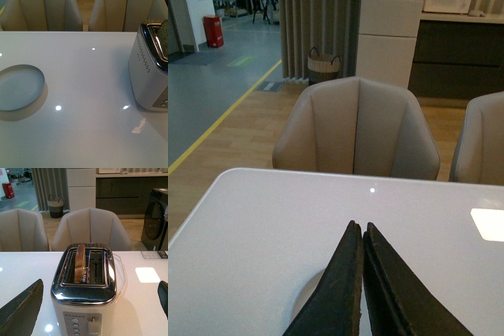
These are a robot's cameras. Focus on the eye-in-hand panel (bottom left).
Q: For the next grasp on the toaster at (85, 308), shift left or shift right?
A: left
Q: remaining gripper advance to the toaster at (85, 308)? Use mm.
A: 113 mm
